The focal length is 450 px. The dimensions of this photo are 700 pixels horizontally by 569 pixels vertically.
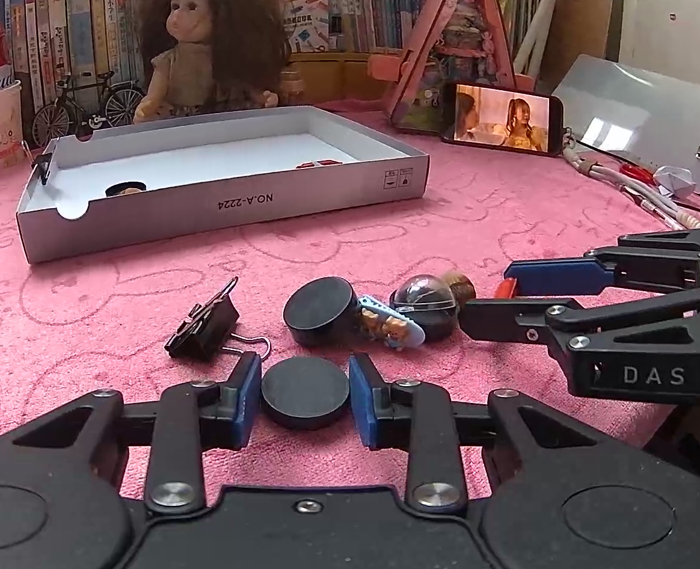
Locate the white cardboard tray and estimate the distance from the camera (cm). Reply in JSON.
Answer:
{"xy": [251, 208], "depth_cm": 28.6}

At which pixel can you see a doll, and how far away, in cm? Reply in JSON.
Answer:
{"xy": [202, 52], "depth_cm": 47.0}

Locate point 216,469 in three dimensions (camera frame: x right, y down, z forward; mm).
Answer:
(-43, 63, 138)

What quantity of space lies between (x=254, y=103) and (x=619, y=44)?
0.685 metres

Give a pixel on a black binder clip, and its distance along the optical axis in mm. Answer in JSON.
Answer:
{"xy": [205, 322], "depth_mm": 177}

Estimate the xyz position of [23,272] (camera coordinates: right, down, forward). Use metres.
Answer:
(-0.199, -0.004, 0.223)

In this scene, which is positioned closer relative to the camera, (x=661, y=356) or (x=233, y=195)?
(x=661, y=356)

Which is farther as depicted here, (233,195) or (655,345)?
(233,195)

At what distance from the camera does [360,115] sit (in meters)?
0.637

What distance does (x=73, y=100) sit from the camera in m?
0.481

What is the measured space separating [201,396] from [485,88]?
1.741 ft

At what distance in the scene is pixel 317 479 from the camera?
0.139 m

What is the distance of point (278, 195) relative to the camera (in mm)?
292

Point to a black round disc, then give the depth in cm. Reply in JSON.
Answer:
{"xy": [305, 393], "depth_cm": 15.6}

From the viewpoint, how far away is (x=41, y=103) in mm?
464

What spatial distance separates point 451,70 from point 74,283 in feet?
1.653

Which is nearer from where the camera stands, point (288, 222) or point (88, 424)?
point (88, 424)

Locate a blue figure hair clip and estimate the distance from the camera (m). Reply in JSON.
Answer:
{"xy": [386, 325], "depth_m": 0.192}

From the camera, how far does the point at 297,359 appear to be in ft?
0.552

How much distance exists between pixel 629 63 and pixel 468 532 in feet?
2.847

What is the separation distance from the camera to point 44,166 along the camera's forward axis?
0.306 meters

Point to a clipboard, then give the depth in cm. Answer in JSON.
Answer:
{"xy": [641, 118], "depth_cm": 56.3}

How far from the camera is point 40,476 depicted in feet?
0.179
